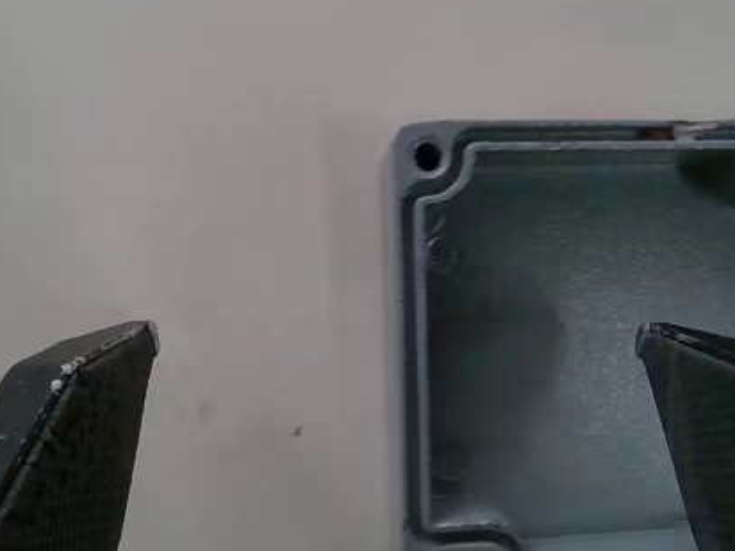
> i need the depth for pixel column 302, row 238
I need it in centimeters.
11.9 centimeters from the camera.
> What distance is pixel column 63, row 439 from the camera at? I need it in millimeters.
Approximately 66 millimeters.
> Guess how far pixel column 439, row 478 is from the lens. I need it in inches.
About 4.6 inches from the camera.
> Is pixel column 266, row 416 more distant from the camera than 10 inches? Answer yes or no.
no
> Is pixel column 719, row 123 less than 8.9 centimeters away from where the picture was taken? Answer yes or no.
no
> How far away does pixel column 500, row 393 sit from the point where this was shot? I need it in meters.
The depth is 0.119 meters.
